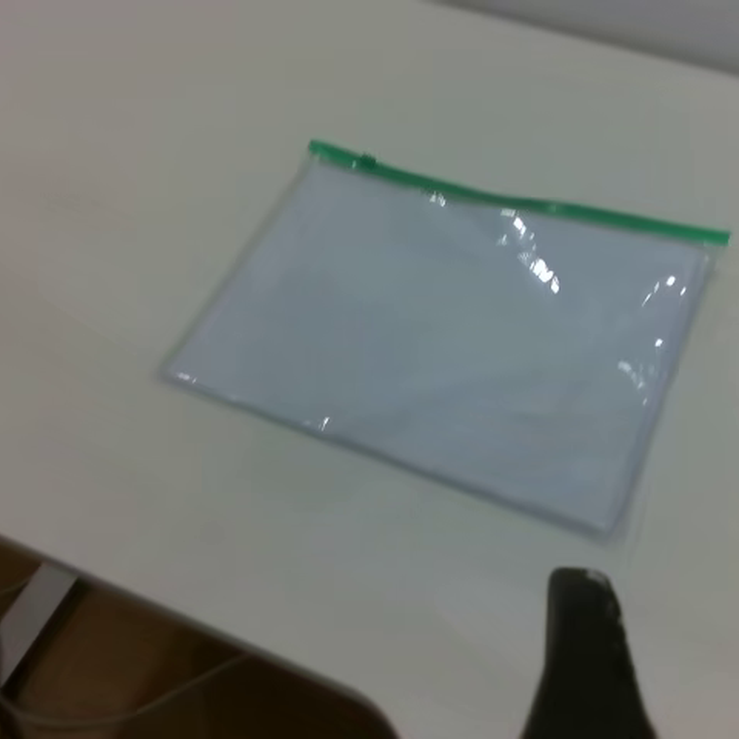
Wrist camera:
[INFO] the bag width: 31.0 centimeters.
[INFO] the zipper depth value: 69.2 centimeters.
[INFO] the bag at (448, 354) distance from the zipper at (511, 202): 14.4 centimeters.
